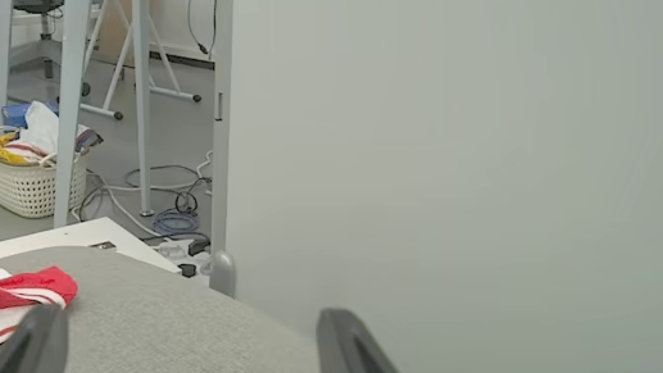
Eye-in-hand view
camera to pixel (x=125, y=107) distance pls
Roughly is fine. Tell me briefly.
Close to 2.5 metres.

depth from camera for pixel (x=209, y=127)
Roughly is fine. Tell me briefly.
Its depth is about 2.3 metres.

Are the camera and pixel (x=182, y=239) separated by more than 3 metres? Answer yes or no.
no

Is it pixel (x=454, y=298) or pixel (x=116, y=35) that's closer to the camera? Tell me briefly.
Pixel (x=454, y=298) is closer.

